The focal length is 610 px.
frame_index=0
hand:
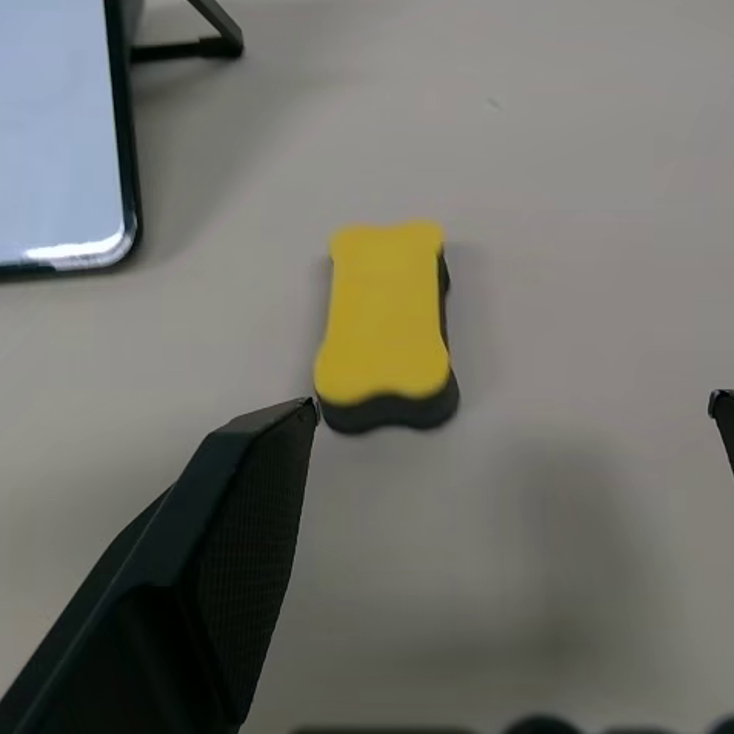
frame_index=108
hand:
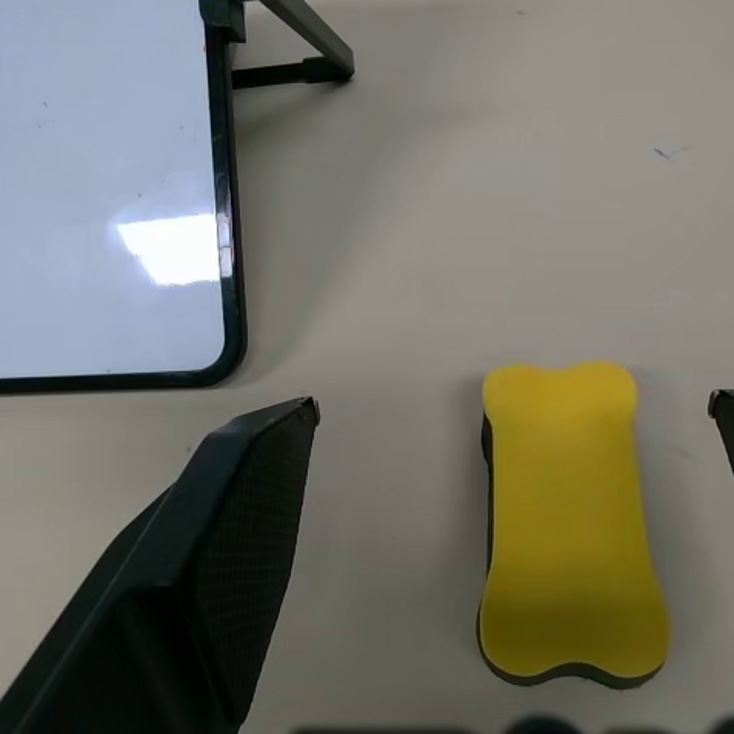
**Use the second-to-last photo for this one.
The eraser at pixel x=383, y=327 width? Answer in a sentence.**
That'd be about 3.5 cm.

